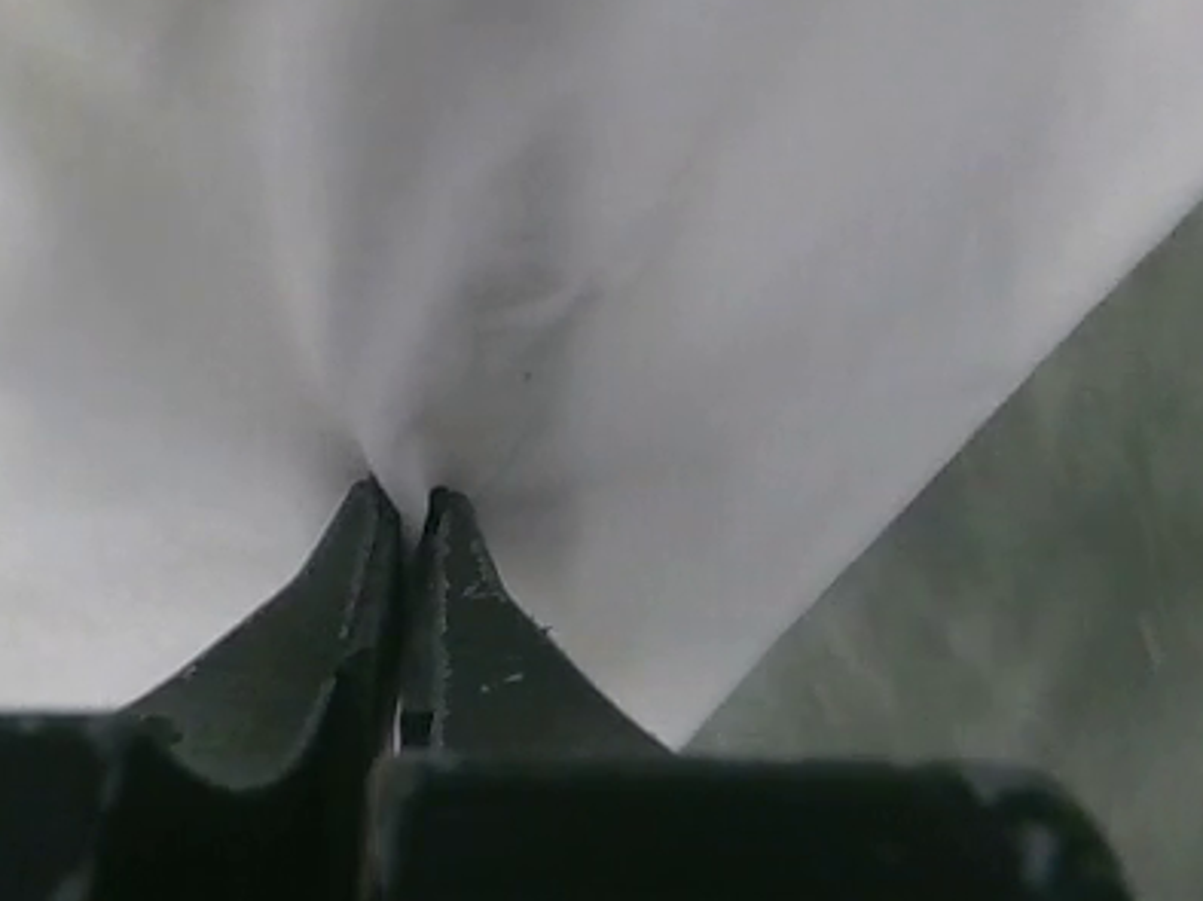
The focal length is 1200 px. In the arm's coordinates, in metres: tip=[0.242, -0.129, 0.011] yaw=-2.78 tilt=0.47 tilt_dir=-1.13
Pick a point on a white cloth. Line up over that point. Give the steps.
White cloth: pixel (102, 90)
Where the gripper would land: (421, 514)
Error right in the image ≈ -0.034 m
Error up in the image ≈ 0.052 m
Image right, in the arm's axes = (cos(yaw), sin(yaw)) = (cos(-2.78), sin(-2.78)) = (-0.935, -0.354)
Image up, in the arm's axes = (-sin(yaw), cos(yaw)) = (0.354, -0.935)
Move = error right × image right + error up × image up = -0.034 × (-0.935, -0.354) + 0.052 × (0.354, -0.935) = (0.050, -0.037) m
New position = tip + move = (0.242, -0.129) + (0.050, -0.037) = (0.292, -0.166) m
Distance to move = √(0.050² + (-0.037)²) = 0.062 m
Lined up before the move (within 0.02 m)? 0.062 ≥ 0.02, so no
